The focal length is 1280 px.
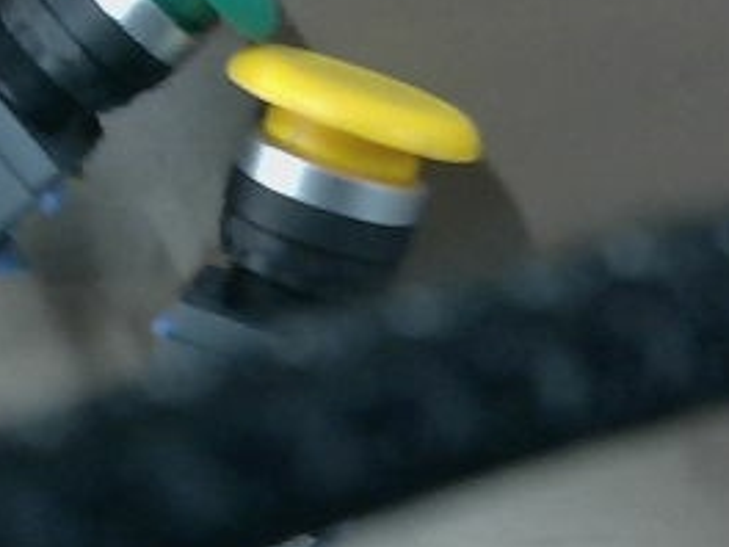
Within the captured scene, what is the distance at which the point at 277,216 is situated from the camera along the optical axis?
174mm

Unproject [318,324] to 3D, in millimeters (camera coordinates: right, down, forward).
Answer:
(-7, 8, 188)

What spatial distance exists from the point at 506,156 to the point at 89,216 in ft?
0.209

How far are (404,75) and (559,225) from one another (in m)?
0.032

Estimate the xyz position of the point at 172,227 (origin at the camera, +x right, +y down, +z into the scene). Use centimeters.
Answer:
(-2.9, -0.7, 19.4)

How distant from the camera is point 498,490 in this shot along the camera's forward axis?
199 millimetres

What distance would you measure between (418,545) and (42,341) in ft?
0.219

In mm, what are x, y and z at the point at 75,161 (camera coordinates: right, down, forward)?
(-38, -15, 168)

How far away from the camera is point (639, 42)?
0.614 ft

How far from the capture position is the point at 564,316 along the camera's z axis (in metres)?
0.193

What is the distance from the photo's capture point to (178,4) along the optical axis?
0.162 meters

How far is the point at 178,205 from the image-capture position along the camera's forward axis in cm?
19.3

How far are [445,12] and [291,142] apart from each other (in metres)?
0.033

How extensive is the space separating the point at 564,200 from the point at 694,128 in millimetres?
21

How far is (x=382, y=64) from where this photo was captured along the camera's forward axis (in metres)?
0.189

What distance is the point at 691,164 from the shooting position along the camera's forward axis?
19.0 cm

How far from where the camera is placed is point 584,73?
0.188 meters

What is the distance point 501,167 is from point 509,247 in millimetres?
12
